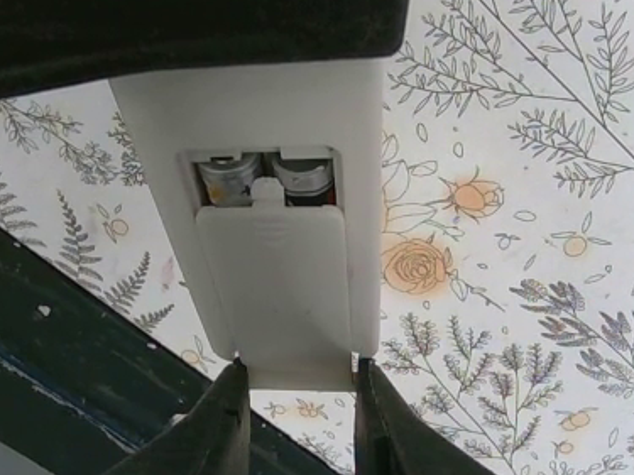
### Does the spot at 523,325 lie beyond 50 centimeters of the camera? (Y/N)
N

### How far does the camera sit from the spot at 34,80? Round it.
7 centimeters

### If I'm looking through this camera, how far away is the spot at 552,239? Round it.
27 centimeters

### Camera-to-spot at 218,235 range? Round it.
11 centimeters

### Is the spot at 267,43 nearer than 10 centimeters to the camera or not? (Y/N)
Y

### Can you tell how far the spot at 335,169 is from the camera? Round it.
10 centimeters

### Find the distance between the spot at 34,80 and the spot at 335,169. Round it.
5 centimeters

